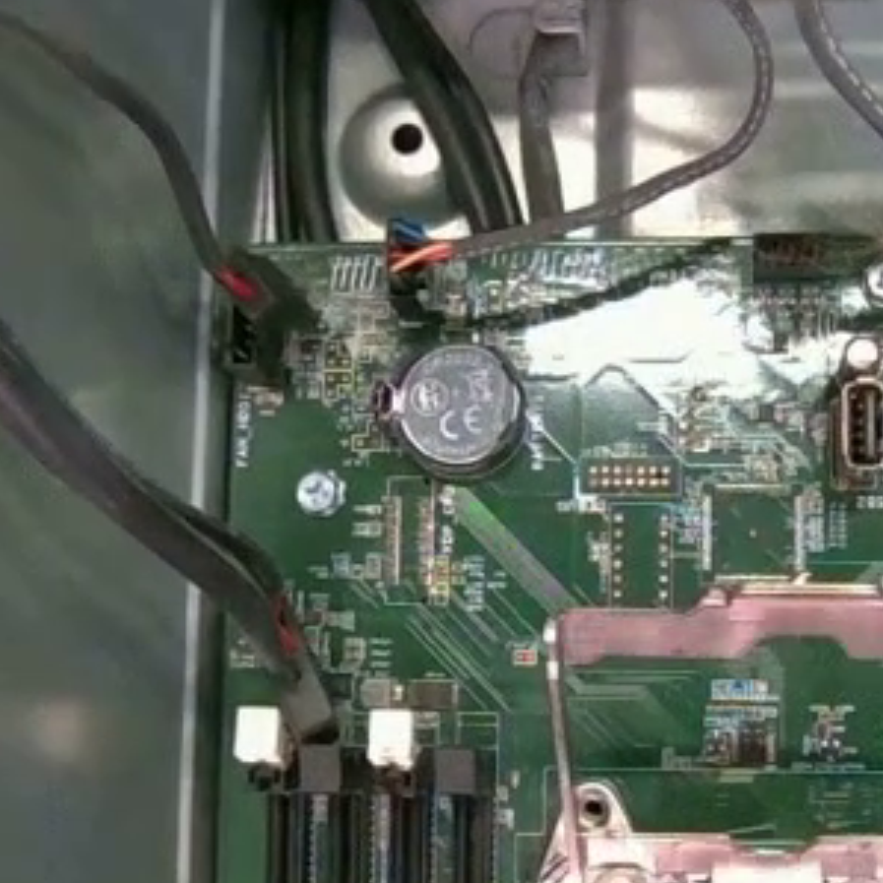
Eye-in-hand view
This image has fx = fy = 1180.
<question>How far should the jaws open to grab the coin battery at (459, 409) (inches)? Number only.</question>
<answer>0.9</answer>
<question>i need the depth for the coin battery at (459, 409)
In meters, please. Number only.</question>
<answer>0.187</answer>
